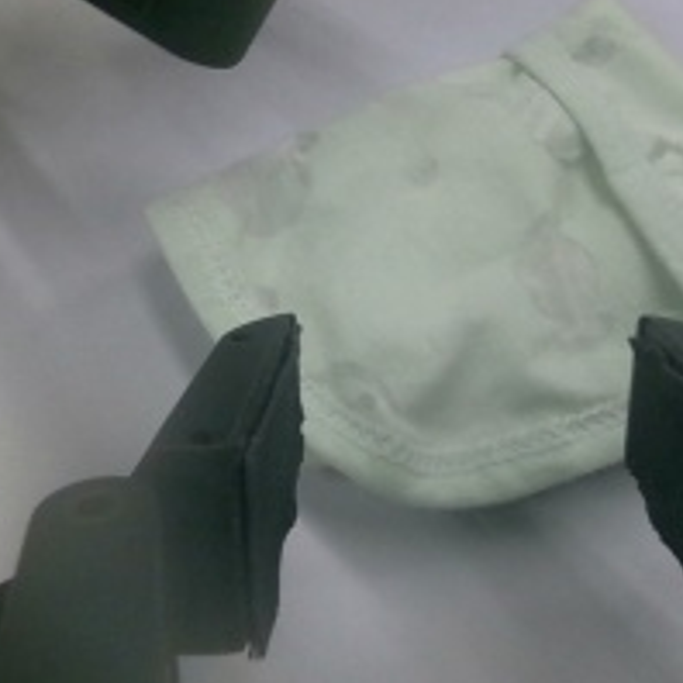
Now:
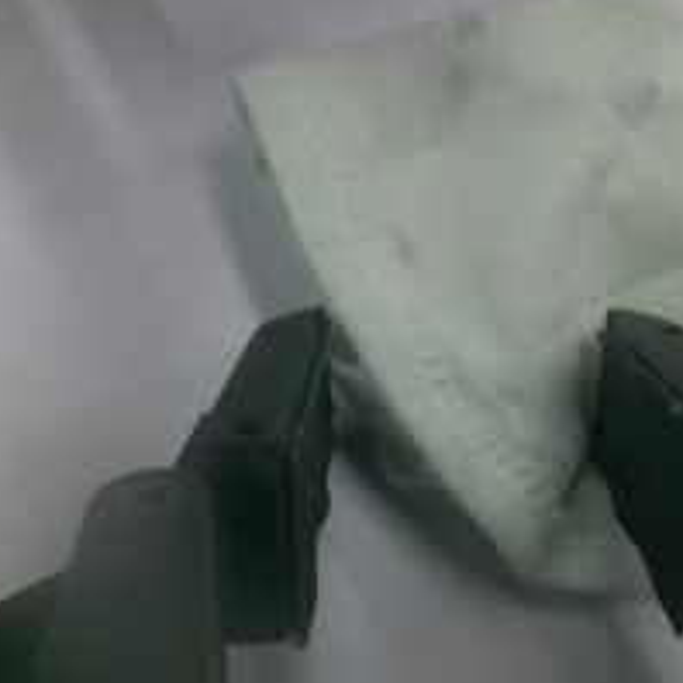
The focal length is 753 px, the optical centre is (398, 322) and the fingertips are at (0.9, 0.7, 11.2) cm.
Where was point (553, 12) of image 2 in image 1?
[366, 119]
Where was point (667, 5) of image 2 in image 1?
[444, 98]
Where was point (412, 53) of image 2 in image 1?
[264, 167]
